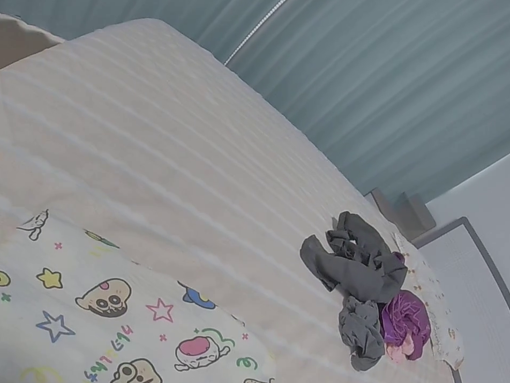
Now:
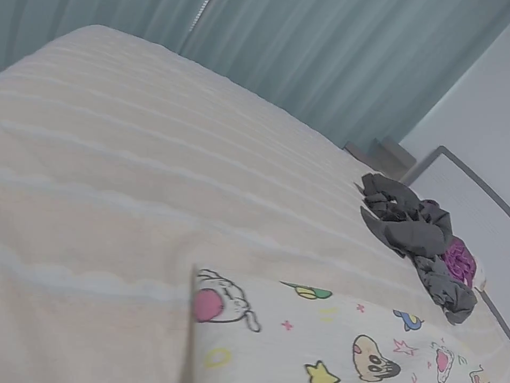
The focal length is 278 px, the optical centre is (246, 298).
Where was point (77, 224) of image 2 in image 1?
[6, 170]
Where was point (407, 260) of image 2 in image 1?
[335, 295]
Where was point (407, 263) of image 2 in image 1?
[333, 297]
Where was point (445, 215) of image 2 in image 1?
[403, 269]
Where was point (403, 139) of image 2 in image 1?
[430, 201]
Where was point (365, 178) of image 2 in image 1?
[342, 215]
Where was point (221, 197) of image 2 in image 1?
[122, 179]
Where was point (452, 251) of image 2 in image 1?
[405, 308]
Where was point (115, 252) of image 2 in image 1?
[15, 190]
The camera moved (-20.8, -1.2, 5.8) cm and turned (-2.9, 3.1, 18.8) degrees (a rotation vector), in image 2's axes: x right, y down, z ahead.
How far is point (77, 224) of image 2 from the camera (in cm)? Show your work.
Same point in image 1: (6, 170)
Lens distortion: too large to triangulate
Estimated depth ≈ 15.5 cm
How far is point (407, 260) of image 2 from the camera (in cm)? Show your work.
Same point in image 1: (335, 295)
Lens distortion: too large to triangulate
Estimated depth ≈ 57.2 cm
